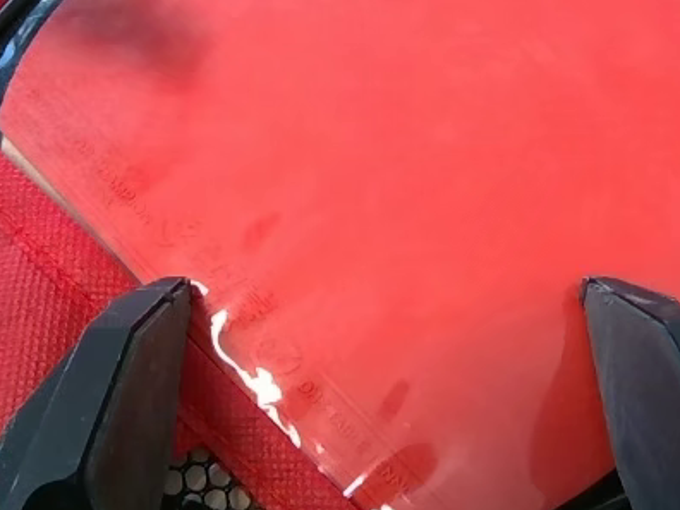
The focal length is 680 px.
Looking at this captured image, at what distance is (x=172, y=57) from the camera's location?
0.461ft

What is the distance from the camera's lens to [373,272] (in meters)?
0.123

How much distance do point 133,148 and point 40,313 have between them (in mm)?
37

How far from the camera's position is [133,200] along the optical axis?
0.129 metres

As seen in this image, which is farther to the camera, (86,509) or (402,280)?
(402,280)

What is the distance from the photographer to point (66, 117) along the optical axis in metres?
0.136

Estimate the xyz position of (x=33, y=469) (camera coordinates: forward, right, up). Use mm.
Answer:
(73, -34, -24)

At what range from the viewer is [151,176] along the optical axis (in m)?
0.131

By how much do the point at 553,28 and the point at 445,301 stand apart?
2.54 inches

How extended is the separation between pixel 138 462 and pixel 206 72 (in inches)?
3.23

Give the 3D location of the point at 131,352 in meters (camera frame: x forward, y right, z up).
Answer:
(0.092, -0.029, -0.013)

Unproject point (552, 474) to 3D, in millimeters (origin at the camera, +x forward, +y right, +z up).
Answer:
(111, 35, -36)

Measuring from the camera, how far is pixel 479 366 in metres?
0.117

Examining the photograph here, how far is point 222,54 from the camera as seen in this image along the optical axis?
0.461ft

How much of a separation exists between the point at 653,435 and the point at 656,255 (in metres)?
0.044

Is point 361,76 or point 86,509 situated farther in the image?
point 361,76

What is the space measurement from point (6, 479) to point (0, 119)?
89 mm

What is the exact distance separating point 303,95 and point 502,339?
2.43 inches

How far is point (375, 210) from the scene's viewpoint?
0.420 ft

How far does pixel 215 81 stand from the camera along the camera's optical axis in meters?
0.138
